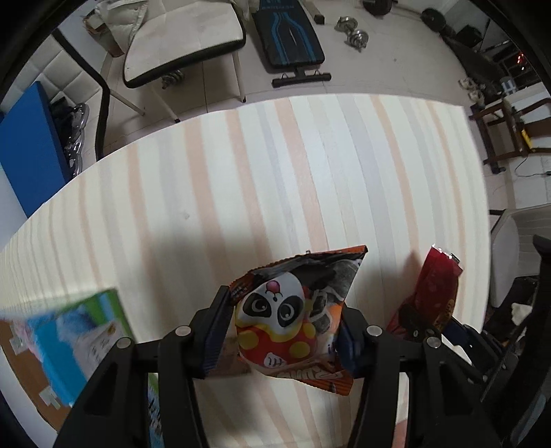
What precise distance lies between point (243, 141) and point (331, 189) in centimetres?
8.8

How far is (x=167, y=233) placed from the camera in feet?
0.564

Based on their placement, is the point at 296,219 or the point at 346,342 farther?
the point at 296,219

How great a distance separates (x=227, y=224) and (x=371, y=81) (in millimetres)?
1248

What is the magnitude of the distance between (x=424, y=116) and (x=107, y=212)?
1.218ft

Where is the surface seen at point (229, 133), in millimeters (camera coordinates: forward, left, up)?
(169, 42, 88)

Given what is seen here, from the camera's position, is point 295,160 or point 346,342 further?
point 295,160

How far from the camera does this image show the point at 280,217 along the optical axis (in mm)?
176

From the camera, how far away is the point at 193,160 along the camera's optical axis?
16.9 cm

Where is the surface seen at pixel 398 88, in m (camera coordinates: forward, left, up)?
(0.886, -0.731, 0.875)

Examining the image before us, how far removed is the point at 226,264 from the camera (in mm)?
176

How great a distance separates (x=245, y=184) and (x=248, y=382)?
20.0cm

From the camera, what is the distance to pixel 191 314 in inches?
6.99

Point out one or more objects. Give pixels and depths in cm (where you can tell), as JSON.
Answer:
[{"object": "panda-print snack bag", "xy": [293, 321], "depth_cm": 8.4}, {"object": "round table", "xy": [241, 179], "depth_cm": 17.3}, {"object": "weight bench", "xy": [289, 38]}, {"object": "blue-and-green carton", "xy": [79, 341]}, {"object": "cushioned chair", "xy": [183, 41]}]

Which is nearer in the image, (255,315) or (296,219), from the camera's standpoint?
(255,315)

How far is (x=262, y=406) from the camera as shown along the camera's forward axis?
0.188m

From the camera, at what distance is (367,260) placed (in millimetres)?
183

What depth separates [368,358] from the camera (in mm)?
64
